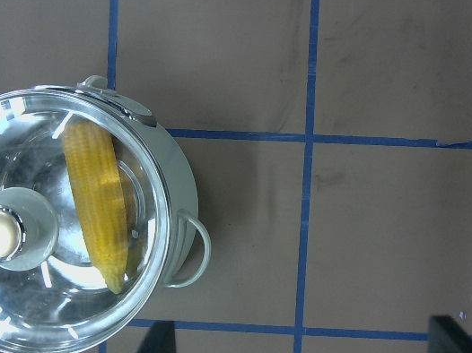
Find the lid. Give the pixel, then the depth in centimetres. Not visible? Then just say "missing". 32,308, 41.8 centimeters
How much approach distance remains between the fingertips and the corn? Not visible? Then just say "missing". Roughly 25.9 centimeters ahead of the tips.
